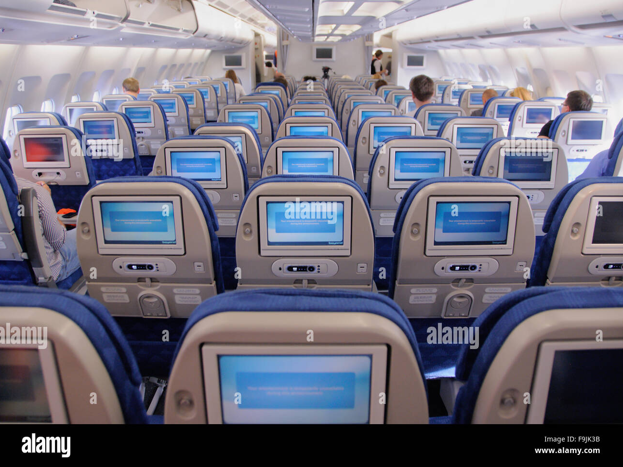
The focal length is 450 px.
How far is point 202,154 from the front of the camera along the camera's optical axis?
11.4ft

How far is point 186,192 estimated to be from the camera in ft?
6.52

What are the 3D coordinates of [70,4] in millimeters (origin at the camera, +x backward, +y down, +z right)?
(-5245, -2651, -2782)

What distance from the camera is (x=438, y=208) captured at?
78.9 inches

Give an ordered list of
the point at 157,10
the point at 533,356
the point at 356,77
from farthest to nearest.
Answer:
the point at 356,77 → the point at 157,10 → the point at 533,356

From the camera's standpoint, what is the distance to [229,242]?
149 inches

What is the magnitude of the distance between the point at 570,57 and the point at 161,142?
814 centimetres

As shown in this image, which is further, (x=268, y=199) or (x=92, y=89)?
(x=92, y=89)

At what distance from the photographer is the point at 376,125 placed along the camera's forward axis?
487cm

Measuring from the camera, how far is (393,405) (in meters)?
0.95

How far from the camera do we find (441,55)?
19.8 meters

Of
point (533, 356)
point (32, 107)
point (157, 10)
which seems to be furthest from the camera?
point (157, 10)

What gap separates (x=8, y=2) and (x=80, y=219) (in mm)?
3094

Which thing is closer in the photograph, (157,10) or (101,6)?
(101,6)

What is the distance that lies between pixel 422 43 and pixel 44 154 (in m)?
13.7

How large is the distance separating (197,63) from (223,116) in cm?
1571

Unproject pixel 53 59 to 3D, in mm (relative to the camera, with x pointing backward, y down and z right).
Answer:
(-8320, -3190, -4732)

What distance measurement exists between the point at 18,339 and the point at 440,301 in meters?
1.81

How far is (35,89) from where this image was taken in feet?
26.6

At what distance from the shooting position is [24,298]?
0.91m

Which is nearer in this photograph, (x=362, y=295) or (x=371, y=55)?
(x=362, y=295)

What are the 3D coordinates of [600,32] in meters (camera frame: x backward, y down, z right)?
(-5.35, -2.36, 3.40)
